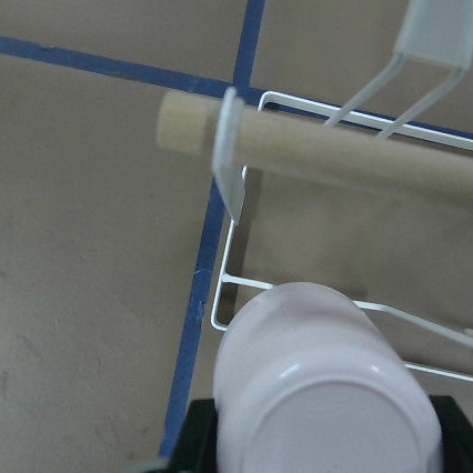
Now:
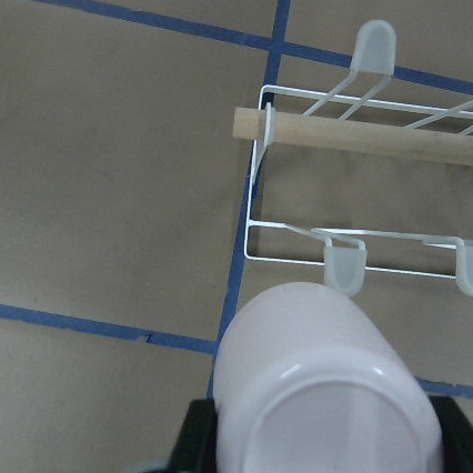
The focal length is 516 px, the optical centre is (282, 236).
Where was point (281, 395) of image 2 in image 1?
moved
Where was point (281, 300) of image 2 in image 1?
moved
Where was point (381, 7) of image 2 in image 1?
[382, 41]
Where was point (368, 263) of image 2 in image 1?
hidden
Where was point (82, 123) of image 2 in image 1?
out of view
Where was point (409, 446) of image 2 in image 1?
moved
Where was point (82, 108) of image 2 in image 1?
out of view
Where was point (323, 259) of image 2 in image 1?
hidden
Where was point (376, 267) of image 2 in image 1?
hidden
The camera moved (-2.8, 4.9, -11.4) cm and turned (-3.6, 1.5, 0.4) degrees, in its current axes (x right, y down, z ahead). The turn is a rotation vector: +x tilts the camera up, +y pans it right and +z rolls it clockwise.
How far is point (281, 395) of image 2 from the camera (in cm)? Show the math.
Same point in image 1: it moved, so can't triangulate
Depth by eye: about 12.4 cm
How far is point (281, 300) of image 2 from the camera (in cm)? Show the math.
Same point in image 1: it moved, so can't triangulate
Depth by eye: about 18.2 cm
